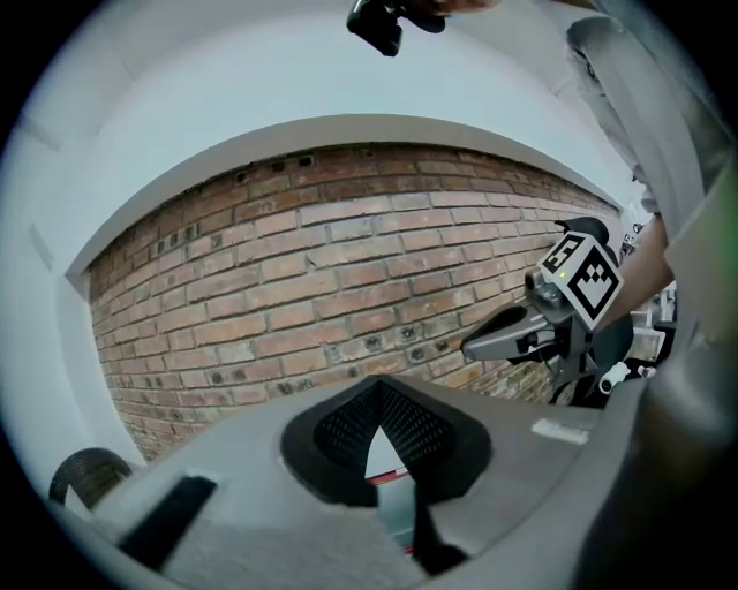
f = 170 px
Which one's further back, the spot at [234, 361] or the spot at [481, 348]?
spot at [234, 361]
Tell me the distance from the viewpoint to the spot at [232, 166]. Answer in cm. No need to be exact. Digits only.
32
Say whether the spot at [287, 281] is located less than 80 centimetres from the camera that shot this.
Yep
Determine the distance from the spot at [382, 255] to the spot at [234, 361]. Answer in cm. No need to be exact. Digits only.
47
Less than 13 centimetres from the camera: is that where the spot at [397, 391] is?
Yep
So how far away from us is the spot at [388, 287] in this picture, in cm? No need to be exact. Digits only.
43
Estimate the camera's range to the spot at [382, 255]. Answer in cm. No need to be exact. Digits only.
43
